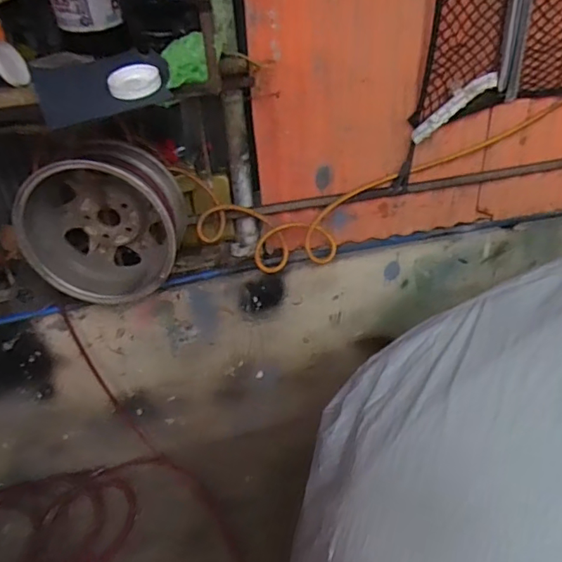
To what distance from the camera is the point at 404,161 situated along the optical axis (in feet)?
4.908

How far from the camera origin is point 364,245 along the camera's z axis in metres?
1.592

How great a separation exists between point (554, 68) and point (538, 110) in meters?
0.119

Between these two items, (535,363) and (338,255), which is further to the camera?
(338,255)

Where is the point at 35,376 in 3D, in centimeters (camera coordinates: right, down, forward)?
(-76.5, 29.9, 155.9)

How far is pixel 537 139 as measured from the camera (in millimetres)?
1602

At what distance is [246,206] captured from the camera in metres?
1.524

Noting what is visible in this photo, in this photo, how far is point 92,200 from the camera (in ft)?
4.291

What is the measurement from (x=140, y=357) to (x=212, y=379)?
25.9cm

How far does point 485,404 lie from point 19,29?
1.224 m

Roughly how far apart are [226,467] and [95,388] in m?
0.558

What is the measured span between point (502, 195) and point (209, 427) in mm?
1272

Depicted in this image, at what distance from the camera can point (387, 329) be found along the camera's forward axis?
174.3 centimetres

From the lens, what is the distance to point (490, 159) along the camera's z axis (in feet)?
5.238

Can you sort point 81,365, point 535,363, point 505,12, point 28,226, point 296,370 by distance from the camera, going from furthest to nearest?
1. point 296,370
2. point 81,365
3. point 505,12
4. point 28,226
5. point 535,363

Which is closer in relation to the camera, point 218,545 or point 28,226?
point 28,226

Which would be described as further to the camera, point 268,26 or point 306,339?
point 306,339

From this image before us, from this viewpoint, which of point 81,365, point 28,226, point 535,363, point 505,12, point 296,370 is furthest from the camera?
point 296,370

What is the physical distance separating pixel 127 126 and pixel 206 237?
379 mm

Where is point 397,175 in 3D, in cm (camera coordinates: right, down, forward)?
(34.7, -31.3, 152.1)

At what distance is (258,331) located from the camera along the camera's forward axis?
5.413 feet

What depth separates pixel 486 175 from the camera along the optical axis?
1616 millimetres

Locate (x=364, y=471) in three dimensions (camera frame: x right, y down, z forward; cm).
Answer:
(13.9, 31.6, 83.9)
